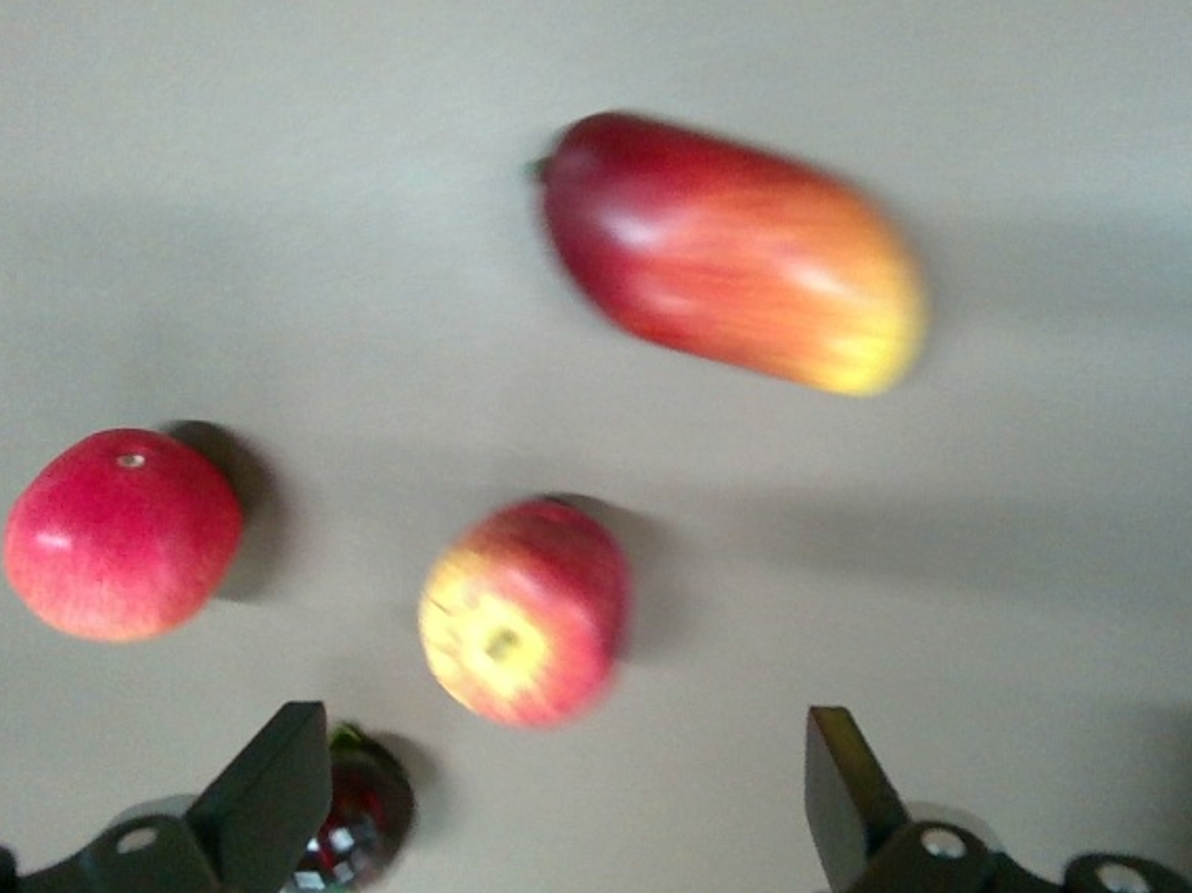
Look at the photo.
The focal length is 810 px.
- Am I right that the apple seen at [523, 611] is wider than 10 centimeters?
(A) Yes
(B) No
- B
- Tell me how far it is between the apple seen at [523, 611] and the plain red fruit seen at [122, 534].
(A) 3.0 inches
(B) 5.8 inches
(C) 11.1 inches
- B
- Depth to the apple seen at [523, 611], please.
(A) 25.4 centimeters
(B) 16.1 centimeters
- A
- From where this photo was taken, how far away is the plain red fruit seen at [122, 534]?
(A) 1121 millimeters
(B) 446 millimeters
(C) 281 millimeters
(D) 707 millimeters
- C
